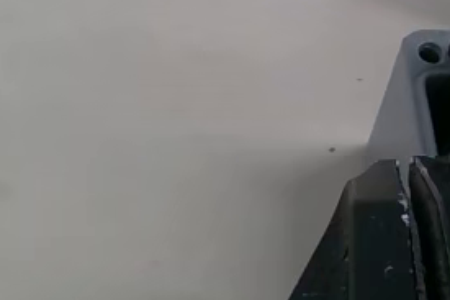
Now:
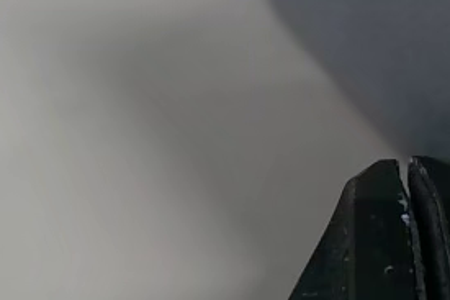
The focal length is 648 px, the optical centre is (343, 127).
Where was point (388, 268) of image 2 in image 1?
on the gripper
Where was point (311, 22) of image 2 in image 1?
hidden
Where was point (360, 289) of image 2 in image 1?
on the gripper
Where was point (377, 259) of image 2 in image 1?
on the gripper
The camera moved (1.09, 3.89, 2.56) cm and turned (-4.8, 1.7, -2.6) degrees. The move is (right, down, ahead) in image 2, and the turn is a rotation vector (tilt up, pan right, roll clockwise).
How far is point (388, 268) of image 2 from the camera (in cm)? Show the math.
Match in image 1: it moves with the camera, so can't triangulate
Depth by eye ≈ 6.7 cm
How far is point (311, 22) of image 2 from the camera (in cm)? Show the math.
Match in image 1: hidden, so can't triangulate
Depth by eye ≈ 10.6 cm
